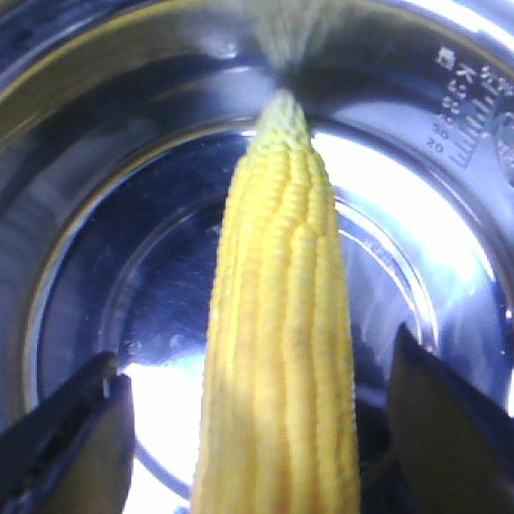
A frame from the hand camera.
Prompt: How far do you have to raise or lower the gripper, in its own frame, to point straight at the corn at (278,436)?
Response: down by 22 millimeters

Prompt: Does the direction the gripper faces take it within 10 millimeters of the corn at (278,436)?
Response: no

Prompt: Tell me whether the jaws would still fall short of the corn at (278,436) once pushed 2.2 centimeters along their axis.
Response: no

